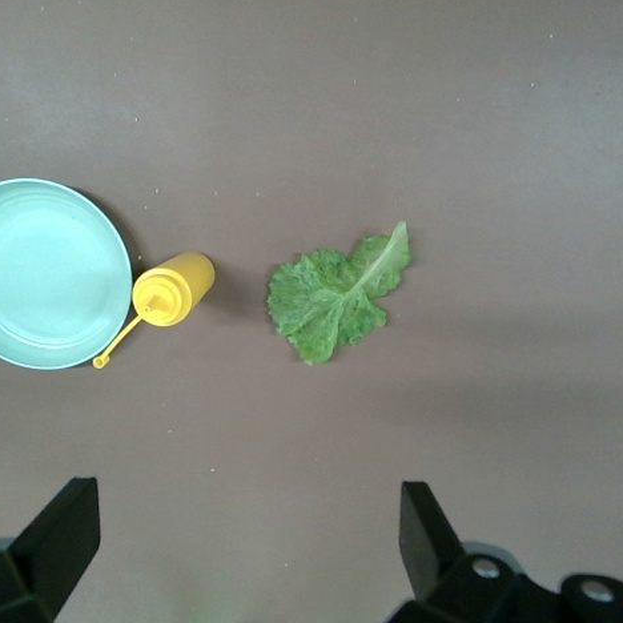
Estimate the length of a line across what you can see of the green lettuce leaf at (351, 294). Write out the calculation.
True span ≈ 13.7 cm
Edge pixels: (274, 321), (399, 279)
Span in pixels = √((399 − 274)² + (321 − 279)²) = 132 px
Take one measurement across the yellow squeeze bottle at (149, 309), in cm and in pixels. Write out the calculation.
True span ≈ 3.8 cm
Edge pixels: (134, 283), (159, 325)
Span in pixels = √((159 − 134)² + (325 − 283)²) = 49 px
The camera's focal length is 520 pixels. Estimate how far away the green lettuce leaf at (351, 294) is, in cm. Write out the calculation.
Depth = focal length × true span ÷ span in pixels = 520 × 13.7 ÷ 132 = 54.0 cm
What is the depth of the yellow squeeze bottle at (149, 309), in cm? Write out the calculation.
Depth = focal length × true span ÷ span in pixels = 520 × 3.8 ÷ 49 = 40.3 cm
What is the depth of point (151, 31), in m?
0.496
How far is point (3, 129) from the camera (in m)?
0.519
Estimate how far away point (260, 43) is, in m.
0.497
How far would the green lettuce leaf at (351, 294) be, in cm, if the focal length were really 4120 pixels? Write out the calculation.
Depth = focal length × true span ÷ span in pixels = 4120 × 13.7 ÷ 132 = 427.6 cm
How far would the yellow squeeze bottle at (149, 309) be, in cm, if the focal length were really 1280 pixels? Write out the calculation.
Depth = focal length × true span ÷ span in pixels = 1280 × 3.8 ÷ 49 = 99.3 cm
